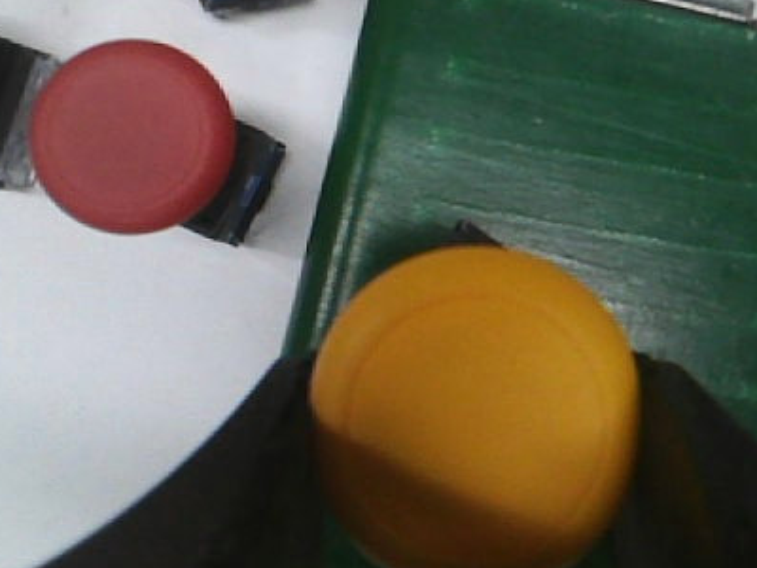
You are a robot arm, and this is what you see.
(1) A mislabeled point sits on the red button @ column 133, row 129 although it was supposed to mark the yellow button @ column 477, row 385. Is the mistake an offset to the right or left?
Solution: Left
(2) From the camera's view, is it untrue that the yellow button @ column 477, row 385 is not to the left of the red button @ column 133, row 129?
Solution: No
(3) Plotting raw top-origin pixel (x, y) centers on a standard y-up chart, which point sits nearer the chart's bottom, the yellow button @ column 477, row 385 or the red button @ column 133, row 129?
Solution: The red button
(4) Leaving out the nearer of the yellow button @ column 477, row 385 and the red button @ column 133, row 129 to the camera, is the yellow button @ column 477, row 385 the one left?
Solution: No
